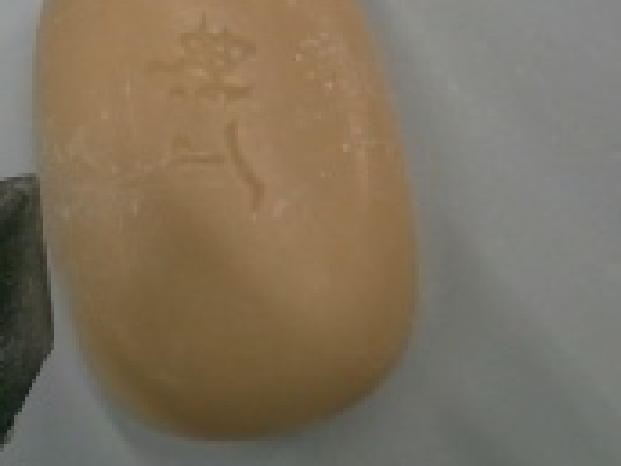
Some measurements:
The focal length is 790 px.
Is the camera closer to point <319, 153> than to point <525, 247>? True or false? true
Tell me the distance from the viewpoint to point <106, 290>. I'd say 0.113 m.
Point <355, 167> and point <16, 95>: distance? 0.068 m or so.
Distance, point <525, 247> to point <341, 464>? 0.047 m
